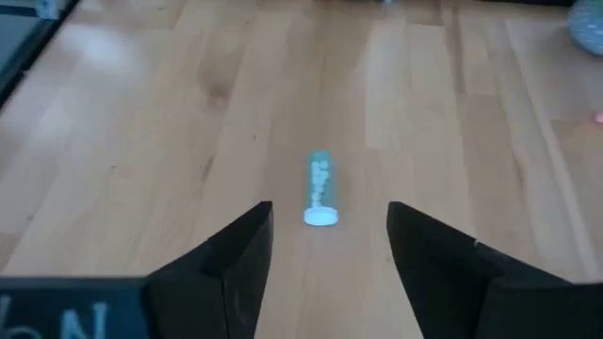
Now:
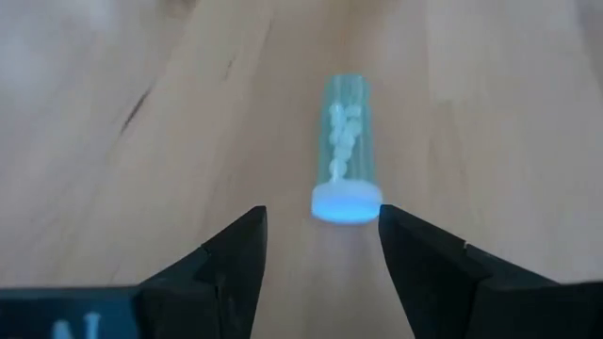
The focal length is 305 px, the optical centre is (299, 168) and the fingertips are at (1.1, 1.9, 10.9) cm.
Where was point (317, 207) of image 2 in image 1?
[307, 218]
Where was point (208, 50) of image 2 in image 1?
[241, 129]
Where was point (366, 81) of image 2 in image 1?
[328, 148]
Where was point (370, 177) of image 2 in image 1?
[332, 204]
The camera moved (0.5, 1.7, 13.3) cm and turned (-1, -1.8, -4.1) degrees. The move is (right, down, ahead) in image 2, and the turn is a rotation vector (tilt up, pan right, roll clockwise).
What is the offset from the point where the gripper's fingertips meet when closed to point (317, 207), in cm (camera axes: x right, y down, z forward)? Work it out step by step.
In image 1: (307, 218)
Lens distortion: small
Corrected for the turn = (307, 218) rotated by (1, 1.8, 4.1) degrees = (313, 213)
Parallax in y = 213 - 207 = 6 px, too small to triangulate
Depth: about 11.3 cm
Right of the camera = (x - centre x) * depth / focal length = (317 - 299) * 11.3 / 305 = 0.7 cm
Down from the camera = (y - centre y) * depth / focal length = (207 - 168) * 11.3 / 305 = 1.4 cm
Offset = (right, down, depth) - fingertips = (0.7, 1.4, 11.3) - (1.1, 1.9, 10.9) = (-0.4, -0.5, 0.4) cm
Is that point where the fingertips would close? maybe
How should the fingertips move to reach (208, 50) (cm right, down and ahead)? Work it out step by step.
In image 1: (241, 129)
Lens distortion: small
Corrected for the turn = (241, 129) rotated by (1, 1.8, 4.1) degrees = (254, 120)
Parallax in y = 120 - 50 = 70 px
Pixels from centre = 120 - 168 = -48 px
Depth = (focal length * move down - pixels from centre * move ahead) / parallax = (305 * 1.7 - (-48) * 13.3) / 70 = (518.5 - (-638.4)) / 70 = 1156.9 / 70 = 16.5 cm
Right of the camera = (x - centre x) * depth / focal length = (208 - 299) * 16.5 / 305 = -4.9 cm
Down from the camera = (y - centre y) * depth / focal length = (50 - 168) * 16.5 / 305 = -6.4 cm
Offset = (right, down, depth) - fingertips = (-4.9, -6.4, 16.5) - (1.1, 1.9, 10.9) = (-6.0, -8.3, 5.6) cm
Is that point where the fingertips would close? no
